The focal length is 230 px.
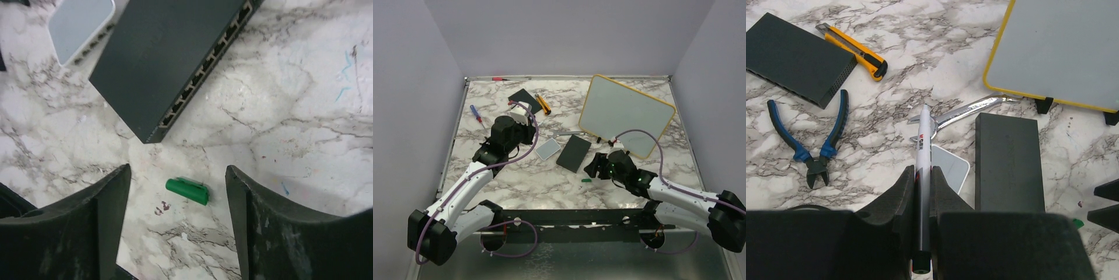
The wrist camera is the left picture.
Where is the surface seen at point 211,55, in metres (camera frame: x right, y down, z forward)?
(0.018, -0.067, 0.177)

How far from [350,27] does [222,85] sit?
93 mm

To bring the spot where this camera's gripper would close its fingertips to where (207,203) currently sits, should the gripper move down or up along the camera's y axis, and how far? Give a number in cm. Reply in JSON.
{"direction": "down", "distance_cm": 3.5}

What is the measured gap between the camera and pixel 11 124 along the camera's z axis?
1.220 feet

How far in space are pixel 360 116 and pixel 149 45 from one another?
16.7 centimetres

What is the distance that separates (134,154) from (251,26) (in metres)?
0.16

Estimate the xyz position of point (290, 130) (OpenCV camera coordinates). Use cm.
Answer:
(7.5, -0.8, 16.8)

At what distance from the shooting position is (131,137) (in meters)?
0.24

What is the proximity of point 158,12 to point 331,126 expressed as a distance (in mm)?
162

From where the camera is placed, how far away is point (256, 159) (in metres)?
0.18

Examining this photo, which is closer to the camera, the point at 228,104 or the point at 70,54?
the point at 228,104

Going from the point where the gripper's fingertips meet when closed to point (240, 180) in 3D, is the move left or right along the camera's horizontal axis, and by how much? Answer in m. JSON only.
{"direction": "right", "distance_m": 0.032}

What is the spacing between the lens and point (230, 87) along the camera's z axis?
189 mm

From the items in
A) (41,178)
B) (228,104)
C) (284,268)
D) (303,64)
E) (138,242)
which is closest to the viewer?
(284,268)

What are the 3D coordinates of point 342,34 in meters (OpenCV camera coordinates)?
(0.103, -0.072, 0.150)

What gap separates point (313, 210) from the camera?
0.255 feet

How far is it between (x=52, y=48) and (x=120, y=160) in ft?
0.64

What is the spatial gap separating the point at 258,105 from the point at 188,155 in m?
0.08

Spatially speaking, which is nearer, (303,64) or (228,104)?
(303,64)

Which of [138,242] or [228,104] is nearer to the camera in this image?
[228,104]

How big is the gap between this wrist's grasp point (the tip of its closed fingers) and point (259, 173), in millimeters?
70

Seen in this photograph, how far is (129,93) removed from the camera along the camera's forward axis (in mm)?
210

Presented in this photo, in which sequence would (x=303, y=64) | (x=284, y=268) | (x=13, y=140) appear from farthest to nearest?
1. (x=13, y=140)
2. (x=303, y=64)
3. (x=284, y=268)

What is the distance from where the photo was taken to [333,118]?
155 millimetres

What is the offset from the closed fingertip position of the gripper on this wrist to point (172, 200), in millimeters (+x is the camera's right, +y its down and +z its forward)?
(-10, 38, 72)

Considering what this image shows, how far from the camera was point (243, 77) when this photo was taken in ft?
0.60

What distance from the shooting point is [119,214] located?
0.12 m
